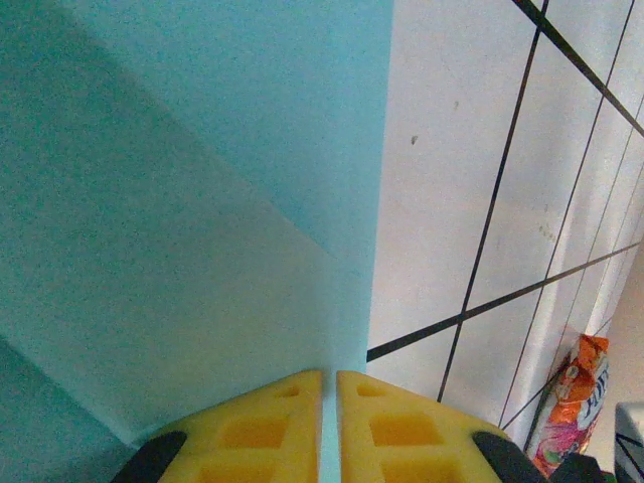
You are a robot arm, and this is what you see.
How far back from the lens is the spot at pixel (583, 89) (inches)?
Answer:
6.6 in
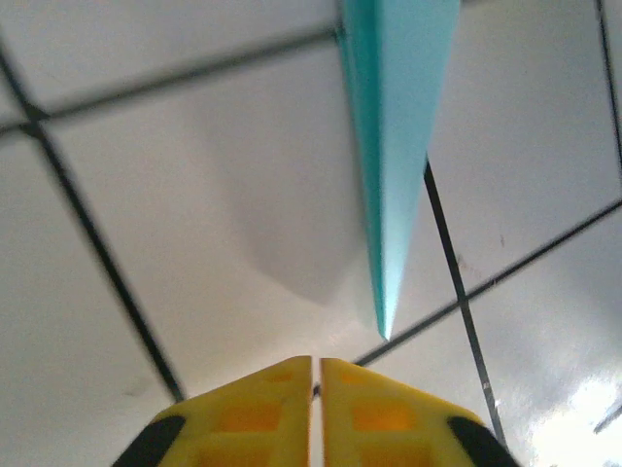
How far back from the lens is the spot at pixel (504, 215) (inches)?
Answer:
5.7 in
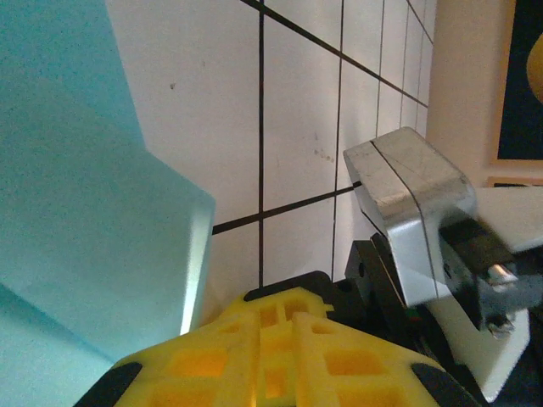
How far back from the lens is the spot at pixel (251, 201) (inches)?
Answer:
6.6 in
